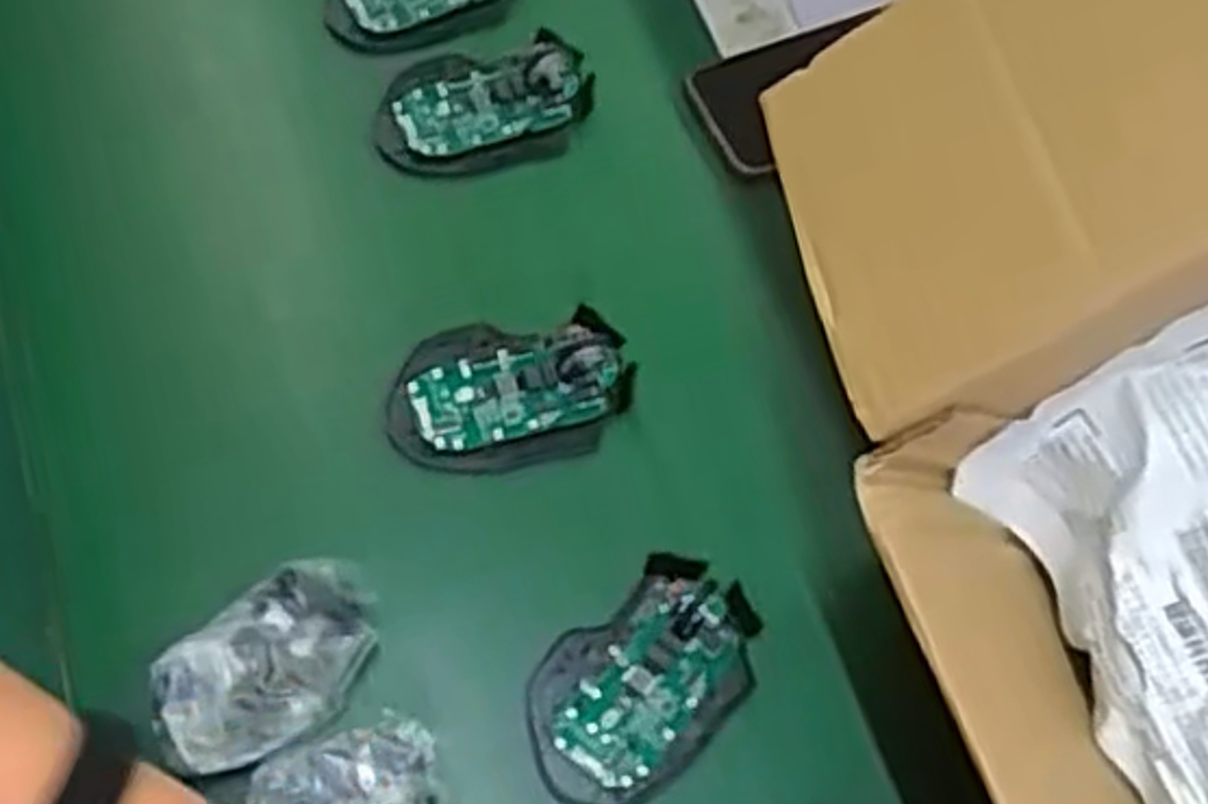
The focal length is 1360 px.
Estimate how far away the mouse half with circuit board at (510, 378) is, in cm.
64.0
